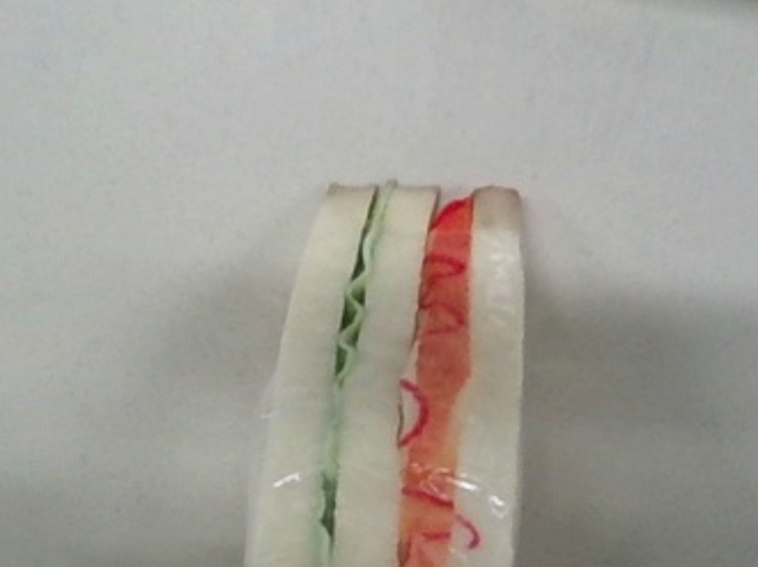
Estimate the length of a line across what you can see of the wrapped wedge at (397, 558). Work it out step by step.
Actual span ≈ 4.6 cm
Edges: (244, 552), (510, 564)
Span in the image = √((510 − 244)² + (564 − 552)²) = 266 px
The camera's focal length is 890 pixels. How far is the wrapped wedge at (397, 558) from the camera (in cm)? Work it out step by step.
Depth = focal length × actual span ÷ span in the image = 890 × 4.6 ÷ 266 = 15.4 cm
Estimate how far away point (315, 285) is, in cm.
17.4
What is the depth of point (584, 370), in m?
0.22
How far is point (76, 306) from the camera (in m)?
0.22
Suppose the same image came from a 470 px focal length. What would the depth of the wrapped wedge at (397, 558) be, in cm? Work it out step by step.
Depth = focal length × actual span ÷ span in the image = 470 × 4.6 ÷ 266 = 8.1 cm
